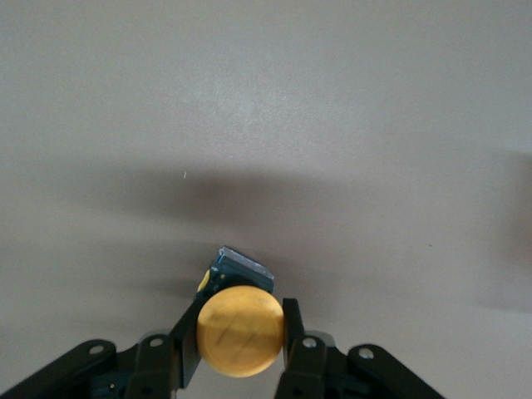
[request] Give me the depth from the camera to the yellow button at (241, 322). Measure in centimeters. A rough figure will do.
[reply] 13cm
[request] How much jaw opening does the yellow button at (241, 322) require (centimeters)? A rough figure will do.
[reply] 4cm
